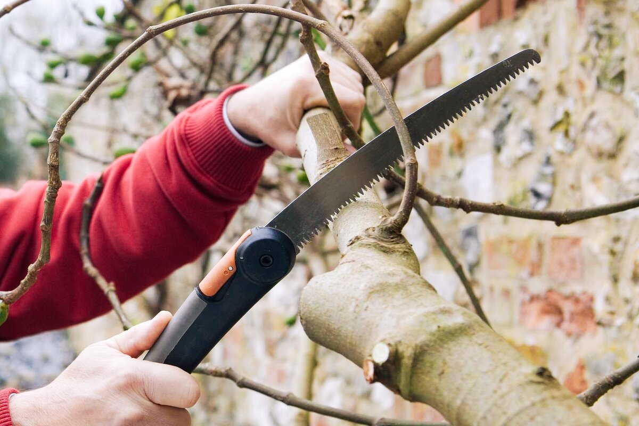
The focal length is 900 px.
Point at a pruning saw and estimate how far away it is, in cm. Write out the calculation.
Location: (304, 224)
Edge pixels: (147, 359), (531, 49)
Apparent span = sqrt((531 - 147)^2 + (359 - 49)^2) = 494 px
Actual span: about 31.7 cm
Depth = focal length * actual span / apparent span = 900 * 31.7 / 494 = 57.8 cm
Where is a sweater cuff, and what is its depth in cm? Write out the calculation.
Location: (222, 146)
Edge pixels: (198, 108), (246, 183)
Apparent span = sqrt((246 - 198)^2 + (183 - 108)^2) = 89 px
Actual span: about 9.0 cm
Depth = focal length * actual span / apparent span = 900 * 9.0 / 89 = 91.0 cm
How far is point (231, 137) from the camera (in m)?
0.883
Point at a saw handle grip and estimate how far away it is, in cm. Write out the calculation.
Location: (223, 297)
Edge pixels: (162, 362), (285, 234)
Apparent span = sqrt((285 - 162)^2 + (362 - 234)^2) = 178 px
Actual span: about 11.4 cm
Depth = focal length * actual span / apparent span = 900 * 11.4 / 178 = 57.6 cm
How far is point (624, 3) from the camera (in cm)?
83.0
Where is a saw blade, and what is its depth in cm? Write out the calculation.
Location: (389, 150)
Edge pixels: (281, 231), (531, 49)
Apparent span = sqrt((531 - 281)^2 + (231 - 49)^2) = 309 px
Actual span: about 19.9 cm
Depth = focal length * actual span / apparent span = 900 * 19.9 / 309 = 58.0 cm
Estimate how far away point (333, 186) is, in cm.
56.9
